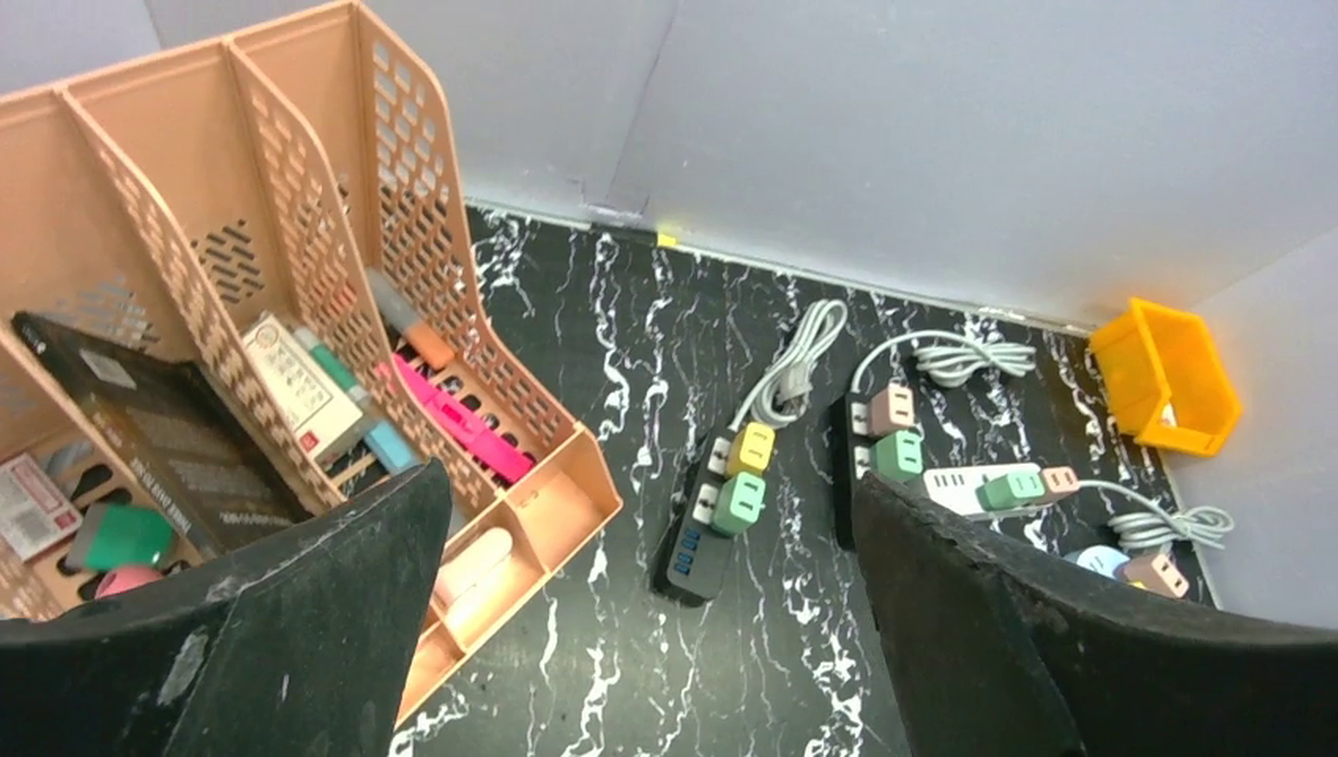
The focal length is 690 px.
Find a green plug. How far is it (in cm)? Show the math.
Pixel: (736, 513)
Opposite edges: (728, 536), (751, 473)
Span in the image = √((751 - 728)² + (536 - 473)²) = 67 px
Real span ≈ 5.5 cm
Depth = focal length · real span / span in the image = 690 · 5.5 / 67 = 56.6 cm
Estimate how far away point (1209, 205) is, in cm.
73.9
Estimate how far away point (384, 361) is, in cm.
48.2
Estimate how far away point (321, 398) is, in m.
0.51
